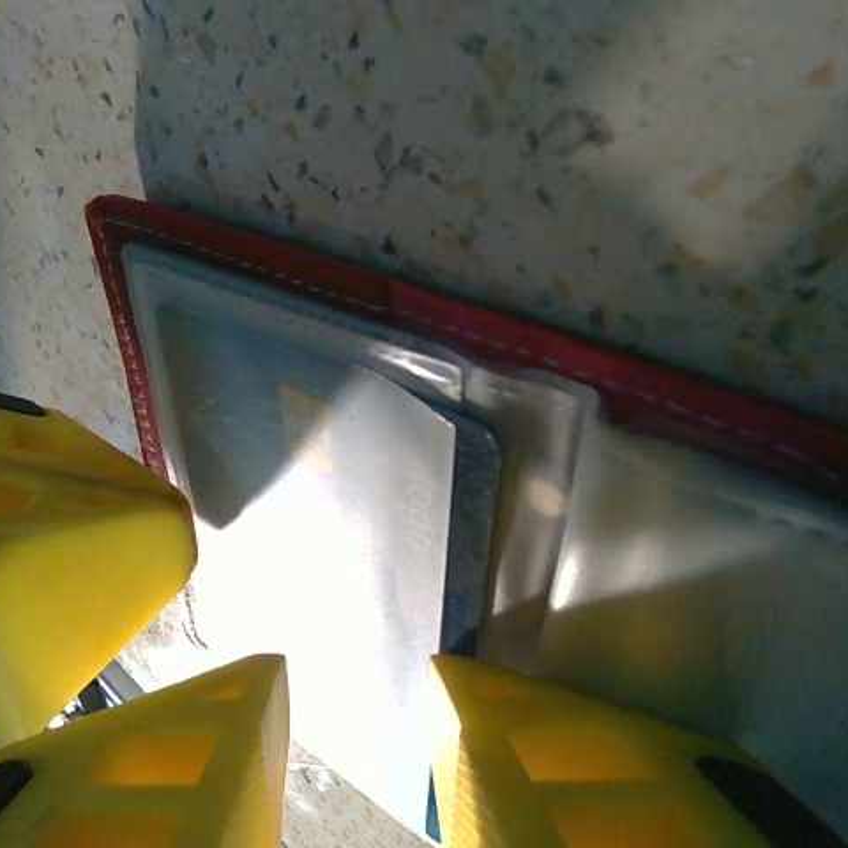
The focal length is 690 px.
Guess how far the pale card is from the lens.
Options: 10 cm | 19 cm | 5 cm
10 cm
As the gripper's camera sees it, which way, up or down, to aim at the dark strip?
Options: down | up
up
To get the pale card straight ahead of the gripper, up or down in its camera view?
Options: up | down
up
